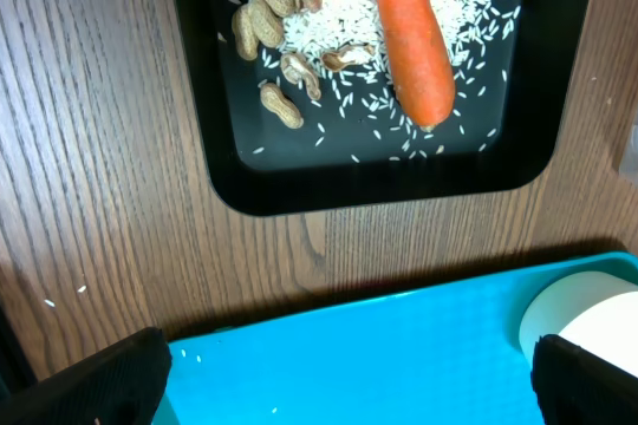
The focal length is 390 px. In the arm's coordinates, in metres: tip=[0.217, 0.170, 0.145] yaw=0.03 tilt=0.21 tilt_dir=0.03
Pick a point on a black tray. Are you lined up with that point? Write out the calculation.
Black tray: at (307, 177)
Where the gripper would land: (297, 160)
Offset right in the picture ≈ 0.006 m
Offset up in the picture ≈ -0.009 m
Picture right, in the arm's axes = (cos(yaw), sin(yaw)) = (cos(0.03), sin(0.03)) = (1.000, 0.030)
Picture up, in the arm's axes = (-sin(yaw), cos(yaw)) = (-0.030, 1.000)
Move = offset right * picture right + offset up * picture up = 0.006 * (1.000, 0.030) + (-0.009) * (-0.030, 1.000) = (0.006, -0.009) m
New position = tip + move = (0.217, 0.170) + (0.006, -0.009) = (0.223, 0.161) m
Distance to move = sqrt(0.006^2 + (-0.009)^2) = 0.011 m
Lined up (within 0.02 m)? 0.011 < 0.02, so yes
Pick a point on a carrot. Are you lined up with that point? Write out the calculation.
Carrot: at (417, 52)
Where the gripper would land: (297, 160)
Offset right in the picture ≈ 0.059 m
Offset up in the picture ≈ 0.061 m
Picture right, in the arm's axes = (cos(yaw), sin(yaw)) = (cos(0.03), sin(0.03)) = (1.000, 0.030)
Picture up, in the arm's axes = (-sin(yaw), cos(yaw)) = (-0.030, 1.000)
Move = offset right * picture right + offset up * picture up = 0.059 * (1.000, 0.030) + 0.061 * (-0.030, 1.000) = (0.057, 0.063) m
New position = tip + move = (0.217, 0.170) + (0.057, 0.063) = (0.274, 0.233) m
Distance to move = sqrt(0.057^2 + 0.063^2) = 0.085 m
Lined up (within 0.02 m)? 0.085 >= 0.02, so no
